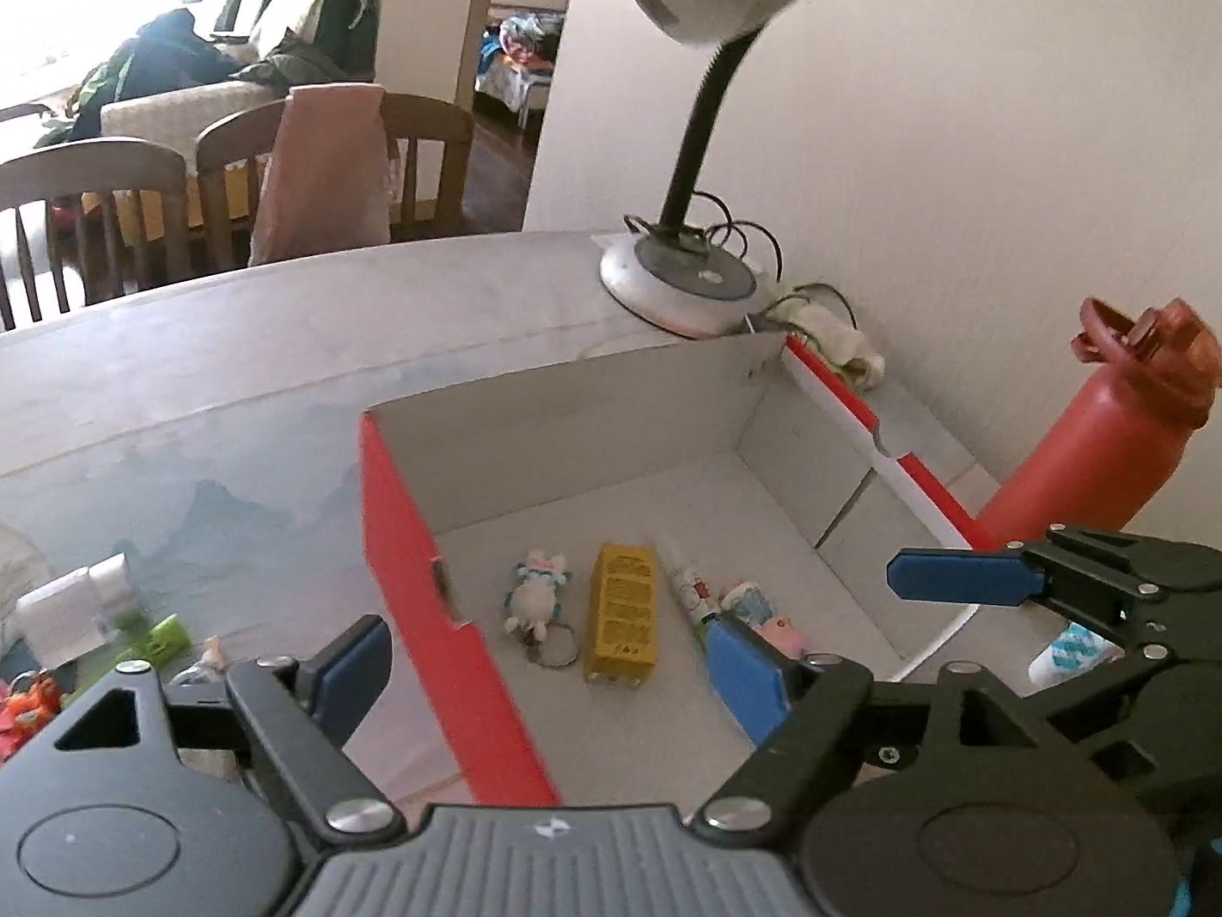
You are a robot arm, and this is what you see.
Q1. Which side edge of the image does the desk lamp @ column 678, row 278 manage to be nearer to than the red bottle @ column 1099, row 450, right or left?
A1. left

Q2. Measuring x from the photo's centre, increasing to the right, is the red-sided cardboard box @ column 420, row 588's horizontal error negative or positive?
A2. negative

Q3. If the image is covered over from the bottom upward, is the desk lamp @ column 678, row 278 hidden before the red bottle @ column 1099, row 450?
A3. no

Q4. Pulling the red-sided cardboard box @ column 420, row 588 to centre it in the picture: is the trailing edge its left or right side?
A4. left

